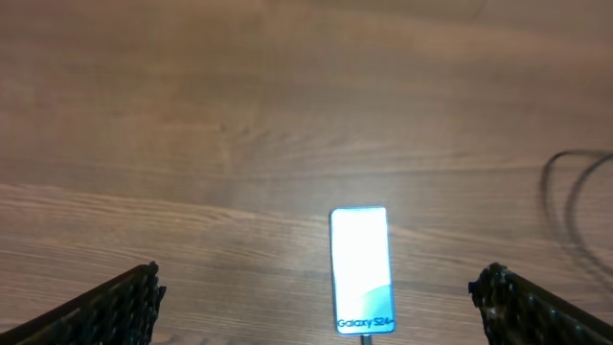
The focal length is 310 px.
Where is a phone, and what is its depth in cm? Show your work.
Pixel: (365, 312)
Opposite edges: (332, 272), (390, 268)
Span in pixels = √((390 - 332)² + (272 - 268)²) = 58 px
Real span ≈ 7.6 cm
Depth = focal length × real span / span in pixels = 310 × 7.6 / 58 = 40.6 cm
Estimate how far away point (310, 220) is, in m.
0.427
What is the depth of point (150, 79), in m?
0.475
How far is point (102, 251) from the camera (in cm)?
40.2
